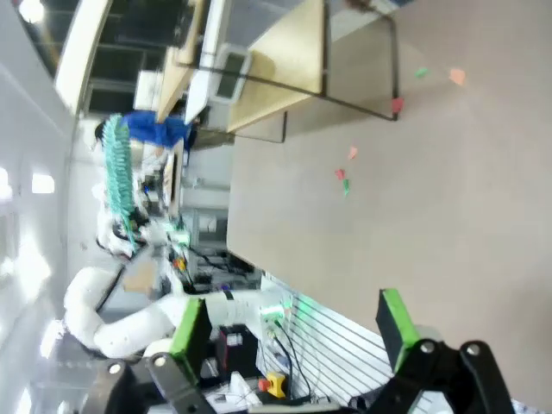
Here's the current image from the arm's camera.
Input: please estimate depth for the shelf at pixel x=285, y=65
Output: 496 mm
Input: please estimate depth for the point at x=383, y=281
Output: 493 mm
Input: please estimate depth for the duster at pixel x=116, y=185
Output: 747 mm
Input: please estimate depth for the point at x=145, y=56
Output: 4571 mm
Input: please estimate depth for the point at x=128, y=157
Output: 749 mm
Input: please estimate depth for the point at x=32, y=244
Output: 3137 mm
